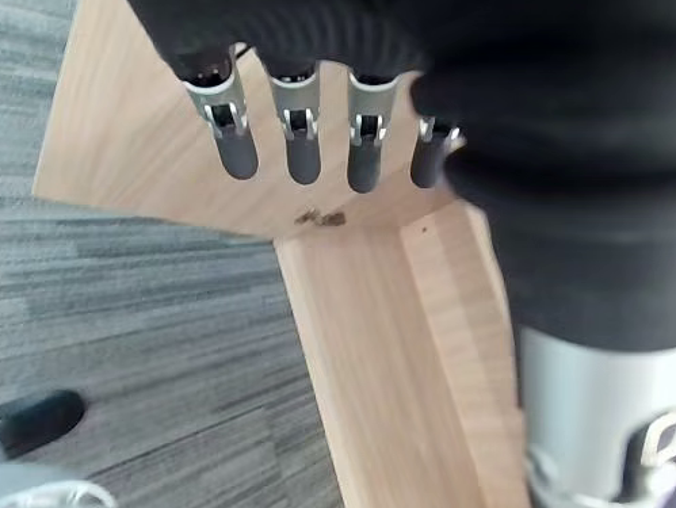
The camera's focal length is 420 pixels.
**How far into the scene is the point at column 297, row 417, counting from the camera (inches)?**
Estimated at 28.3 inches.

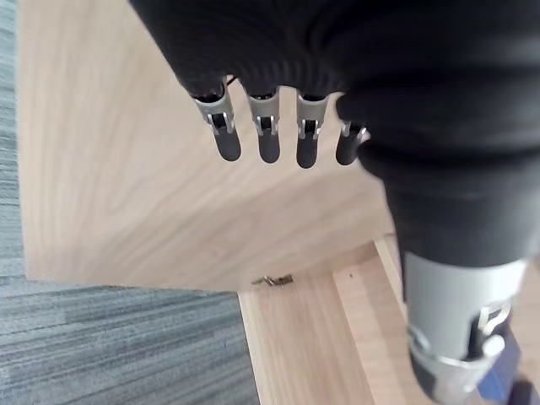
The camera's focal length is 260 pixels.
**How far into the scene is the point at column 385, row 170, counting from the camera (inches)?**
Estimated at 2.4 inches.

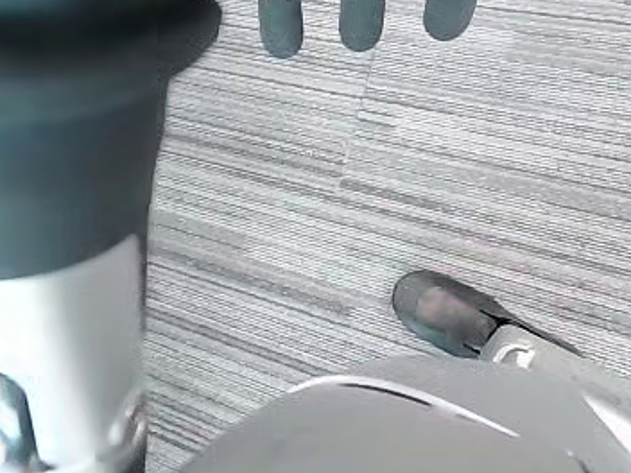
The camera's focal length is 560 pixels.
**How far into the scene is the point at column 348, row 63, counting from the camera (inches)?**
Estimated at 22.4 inches.

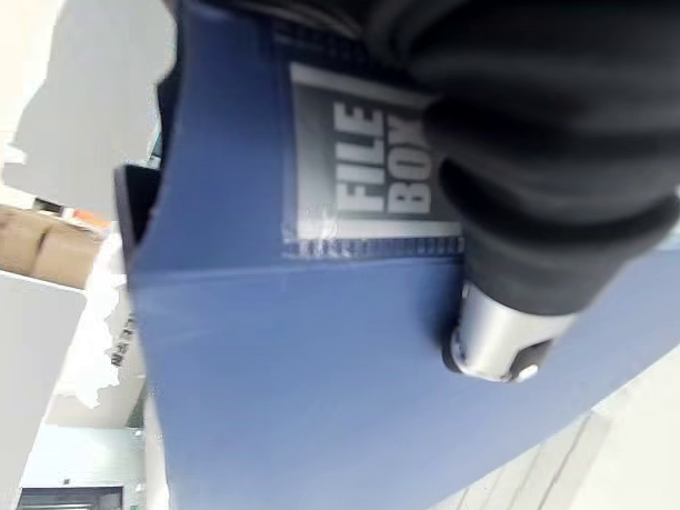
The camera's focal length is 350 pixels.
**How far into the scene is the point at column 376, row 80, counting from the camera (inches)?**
Estimated at 2.8 inches.

